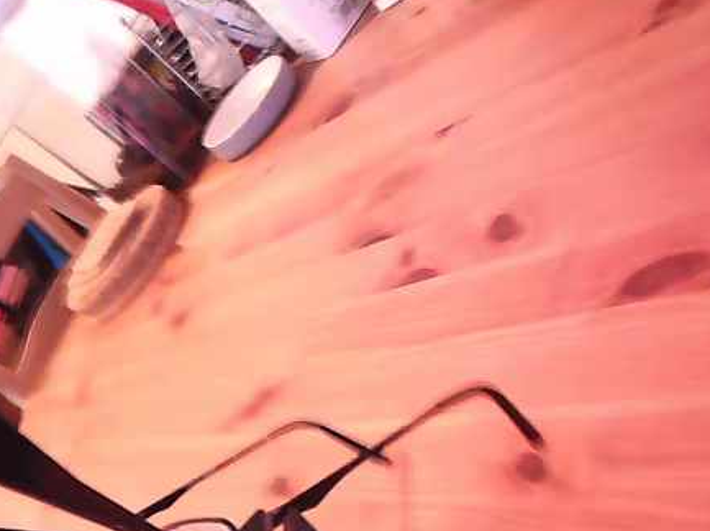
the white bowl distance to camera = 0.81 m
